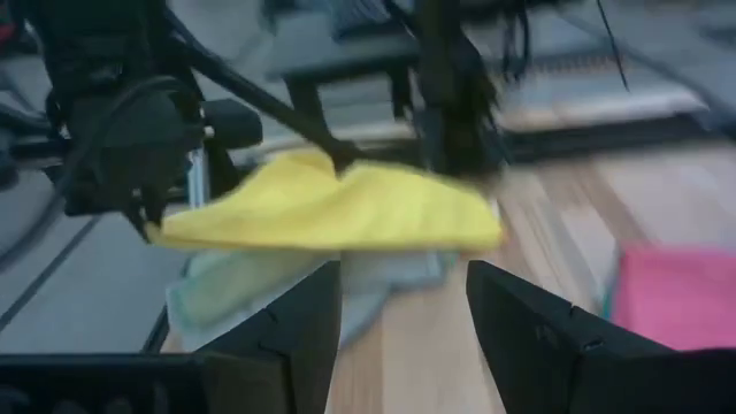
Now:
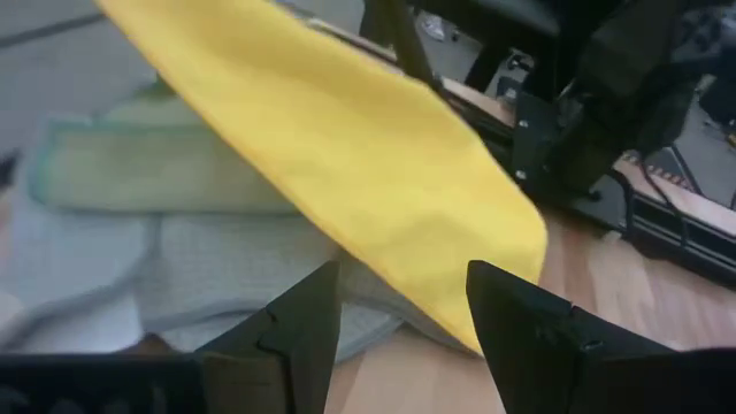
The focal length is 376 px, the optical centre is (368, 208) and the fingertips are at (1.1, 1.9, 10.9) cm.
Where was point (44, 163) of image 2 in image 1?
[182, 309]
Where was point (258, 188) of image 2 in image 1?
[287, 256]
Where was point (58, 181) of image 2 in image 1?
[194, 312]
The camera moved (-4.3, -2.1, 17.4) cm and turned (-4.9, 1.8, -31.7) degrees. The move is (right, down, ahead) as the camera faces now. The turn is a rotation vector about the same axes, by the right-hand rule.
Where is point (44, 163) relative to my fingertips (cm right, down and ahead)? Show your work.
In image 1: (182, 309)
Lens distortion: small
Without the rotation = (182, 309) rotated by (4.9, -1.8, 31.7) degrees = (152, 162)
Disparity in x = 152 - 44 = 108 px
Pixels from centre = 152 - 368 = -216 px
Depth = (focal length * move right - pixels from centre * move ahead) / disparity = (376 * (-4.3) - (-216) * 17.4) / 108 = (-1616.8 - (-3758.4)) / 108 = 2141.6 / 108 = 19.8 cm
Right of the camera ~ -17.4 cm
Down from the camera ~ -2.4 cm
Offset = (right, down, depth) - fingertips = (-17.4, -2.4, 19.8) - (1.1, 1.9, 10.9) = (-18.5, -4.3, 8.9) cm
Between the fingers? no
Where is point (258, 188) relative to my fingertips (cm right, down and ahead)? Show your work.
In image 1: (287, 256)
Lens distortion: small, but the point shifts too little to triangulate reliably
Estimated depth ~ 22.5 cm
Right of the camera = (x - centre x) * depth / focal length = (258 - 368) * 22.5 / 376 = -6.6 cm
Down from the camera = (y - centre y) * depth / focal length = (188 - 208) * 22.5 / 376 = -1.2 cm
Offset = (right, down, depth) - fingertips = (-6.6, -1.2, 22.5) - (1.1, 1.9, 10.9) = (-7.7, -3.1, 11.6) cm
Between the fingers? no
